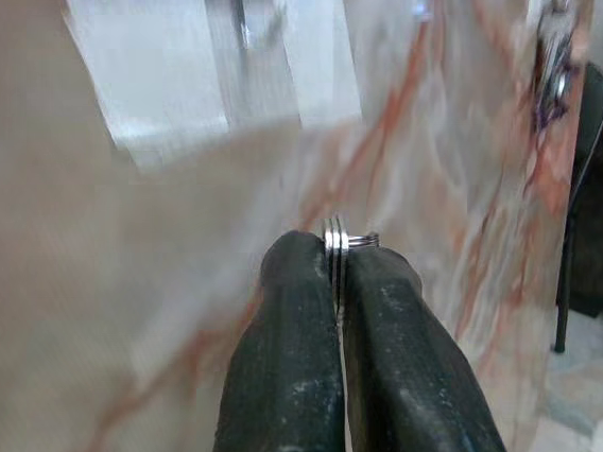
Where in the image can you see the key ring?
(342, 240)

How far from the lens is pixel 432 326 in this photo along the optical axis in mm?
65

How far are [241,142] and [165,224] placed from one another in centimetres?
3.5

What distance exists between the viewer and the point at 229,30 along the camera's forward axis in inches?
4.77

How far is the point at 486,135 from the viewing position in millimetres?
278

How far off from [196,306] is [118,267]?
0.030 metres

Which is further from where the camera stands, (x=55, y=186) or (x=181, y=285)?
(x=181, y=285)

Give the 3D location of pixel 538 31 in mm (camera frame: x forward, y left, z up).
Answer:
(315, -173, 142)

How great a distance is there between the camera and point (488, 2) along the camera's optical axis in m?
0.242

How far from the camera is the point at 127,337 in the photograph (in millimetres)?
117

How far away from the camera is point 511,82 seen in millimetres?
292

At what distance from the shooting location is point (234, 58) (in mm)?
124

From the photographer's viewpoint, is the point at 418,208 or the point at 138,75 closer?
the point at 138,75

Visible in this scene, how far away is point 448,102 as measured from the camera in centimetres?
22.9

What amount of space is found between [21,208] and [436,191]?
20.1 cm

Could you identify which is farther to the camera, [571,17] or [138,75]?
[571,17]

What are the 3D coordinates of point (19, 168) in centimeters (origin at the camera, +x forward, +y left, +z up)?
(9.1, 6.0, 1.2)

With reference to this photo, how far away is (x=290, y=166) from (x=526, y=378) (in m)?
0.522
